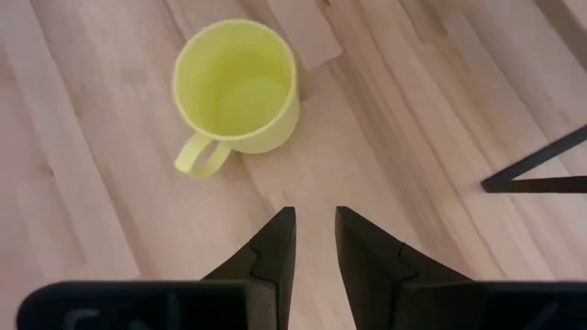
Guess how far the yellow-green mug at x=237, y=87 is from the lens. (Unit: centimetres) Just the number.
29.4

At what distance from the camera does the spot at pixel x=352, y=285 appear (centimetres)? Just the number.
9.0

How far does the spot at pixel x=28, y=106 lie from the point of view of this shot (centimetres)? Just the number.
31.7

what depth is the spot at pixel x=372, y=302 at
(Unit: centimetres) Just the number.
7.5

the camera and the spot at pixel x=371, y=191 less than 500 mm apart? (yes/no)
Yes.

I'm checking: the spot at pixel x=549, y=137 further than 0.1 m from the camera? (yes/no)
Yes.

